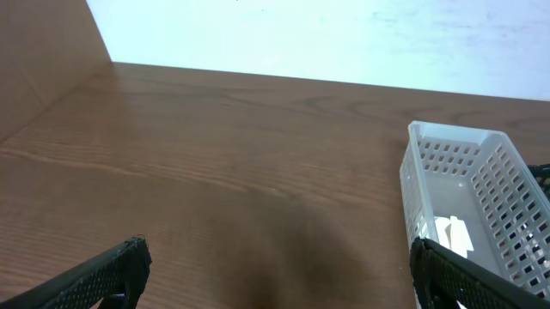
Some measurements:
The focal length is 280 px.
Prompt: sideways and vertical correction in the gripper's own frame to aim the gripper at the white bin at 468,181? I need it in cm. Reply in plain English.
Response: Shift 28.6 cm right and 14.5 cm down.

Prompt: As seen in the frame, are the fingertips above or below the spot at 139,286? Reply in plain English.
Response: In the frame, the fingertips are above the spot at 139,286.

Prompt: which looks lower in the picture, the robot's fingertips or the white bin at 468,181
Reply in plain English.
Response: In the picture, the robot's fingertips appear lower than the white bin at 468,181.

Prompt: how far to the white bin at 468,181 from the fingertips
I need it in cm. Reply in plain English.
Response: About 42.8 cm straight-line.

